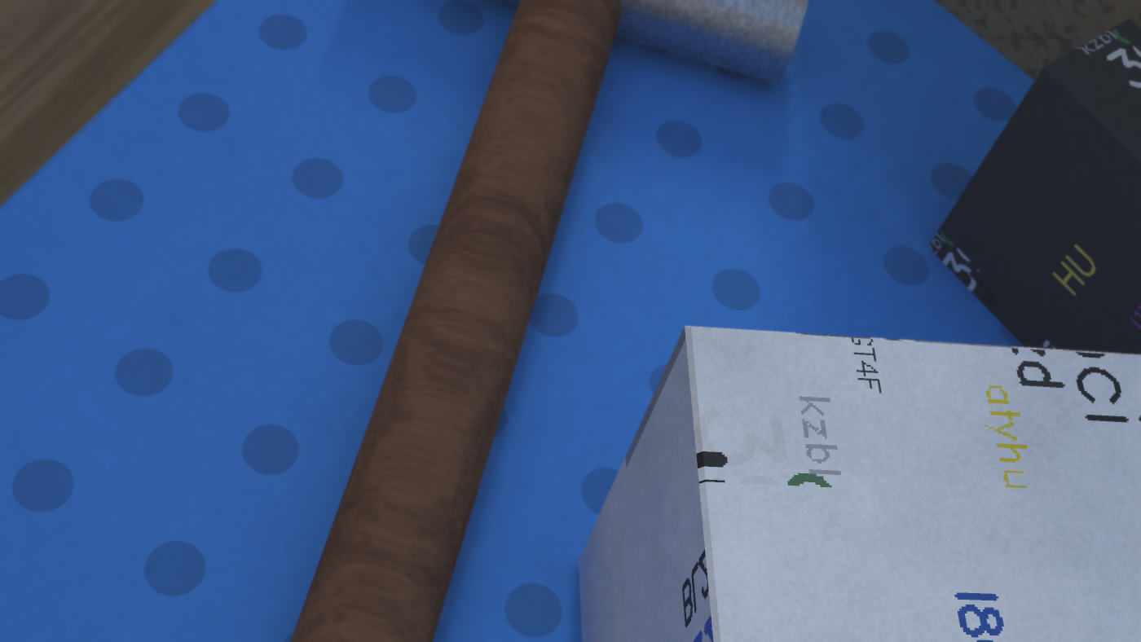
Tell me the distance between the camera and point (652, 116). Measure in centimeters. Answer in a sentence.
The z-distance from the camera to point (652, 116) is 39.1 cm.
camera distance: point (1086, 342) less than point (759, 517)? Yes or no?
No.
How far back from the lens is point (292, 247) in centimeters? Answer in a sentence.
The z-distance from the camera to point (292, 247) is 35.2 cm.
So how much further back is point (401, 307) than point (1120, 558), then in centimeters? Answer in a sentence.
The distance from the camera to point (401, 307) exceeds that to point (1120, 558) by 11.1 cm.
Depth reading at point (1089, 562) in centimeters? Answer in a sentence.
Judging by eye, point (1089, 562) is 23.6 cm from the camera.
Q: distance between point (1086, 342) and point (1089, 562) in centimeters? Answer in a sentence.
Measured point to point, point (1086, 342) and point (1089, 562) are 12.9 cm apart.
